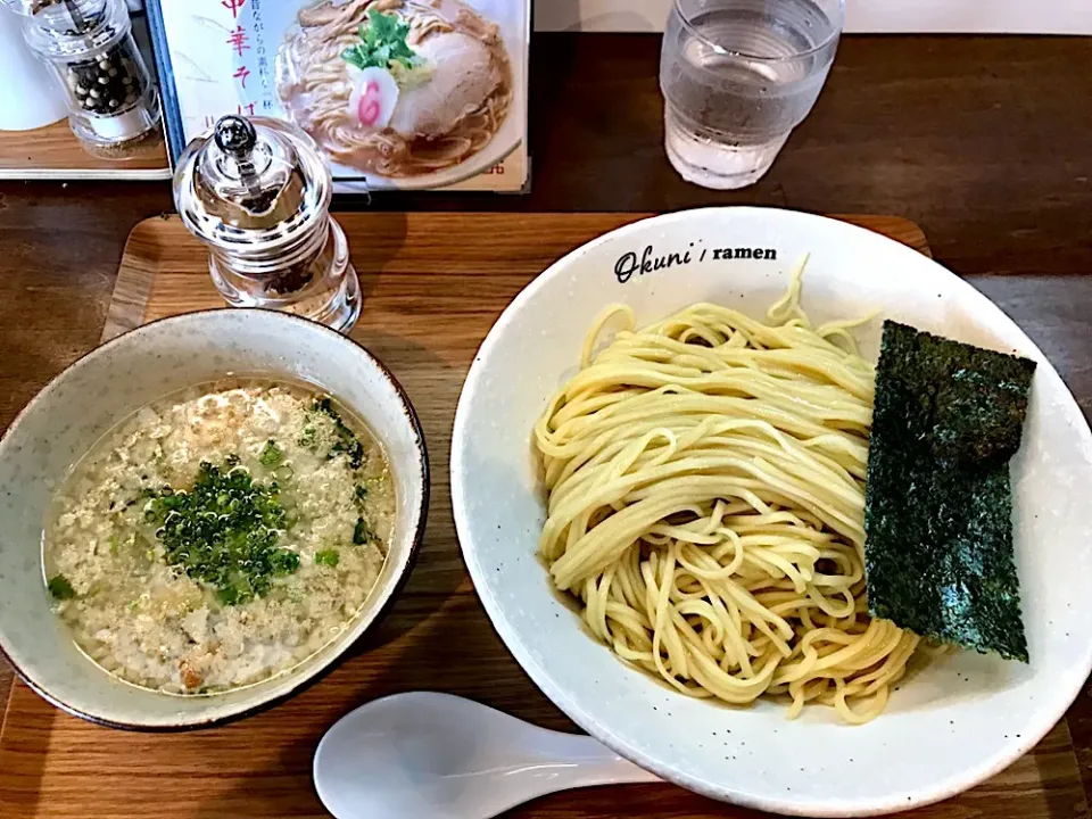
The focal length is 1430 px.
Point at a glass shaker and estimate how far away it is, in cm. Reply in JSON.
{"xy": [267, 220], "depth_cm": 54.8}
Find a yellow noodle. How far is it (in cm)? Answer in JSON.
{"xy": [722, 504], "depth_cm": 49.5}
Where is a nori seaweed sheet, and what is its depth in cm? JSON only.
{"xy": [946, 491], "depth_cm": 47.9}
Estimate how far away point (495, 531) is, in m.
0.472
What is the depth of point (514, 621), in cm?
45.2
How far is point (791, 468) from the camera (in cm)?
48.4
